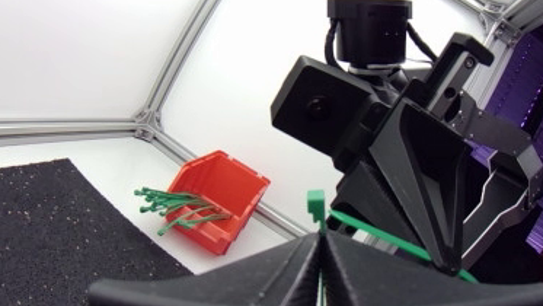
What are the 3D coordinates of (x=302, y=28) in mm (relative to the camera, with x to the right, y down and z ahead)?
(72, -318, 800)

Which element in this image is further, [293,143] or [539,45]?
[539,45]

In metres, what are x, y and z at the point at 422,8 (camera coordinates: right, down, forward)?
(0.370, -0.369, 0.710)

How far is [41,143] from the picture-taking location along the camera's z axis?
0.570m

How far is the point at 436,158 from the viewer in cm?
15.2

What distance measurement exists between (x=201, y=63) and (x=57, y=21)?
444 millimetres

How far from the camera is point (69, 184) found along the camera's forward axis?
50.1cm

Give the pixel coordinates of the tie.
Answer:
(318, 204)

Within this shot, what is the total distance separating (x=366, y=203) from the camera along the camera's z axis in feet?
0.488

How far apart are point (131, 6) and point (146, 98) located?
0.307 meters

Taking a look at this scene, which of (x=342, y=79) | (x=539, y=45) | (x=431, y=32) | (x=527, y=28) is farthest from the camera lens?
(x=539, y=45)

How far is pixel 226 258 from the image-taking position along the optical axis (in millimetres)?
601

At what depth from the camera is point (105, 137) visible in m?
0.774

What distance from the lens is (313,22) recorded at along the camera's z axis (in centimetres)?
79.0

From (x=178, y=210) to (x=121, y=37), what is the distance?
43.4 cm

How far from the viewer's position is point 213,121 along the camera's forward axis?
0.889 meters

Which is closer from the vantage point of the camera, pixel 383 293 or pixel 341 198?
pixel 383 293

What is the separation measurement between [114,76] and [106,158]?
205mm
